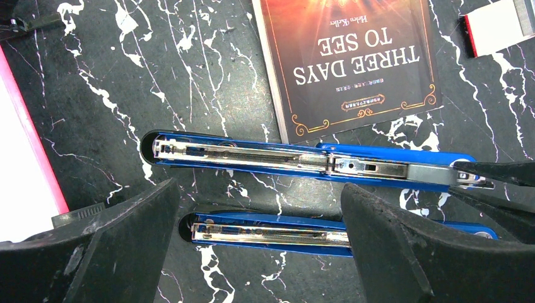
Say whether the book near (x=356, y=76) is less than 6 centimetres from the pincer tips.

Nope

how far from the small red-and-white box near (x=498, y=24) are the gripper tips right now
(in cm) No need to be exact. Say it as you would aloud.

Twenty-six centimetres

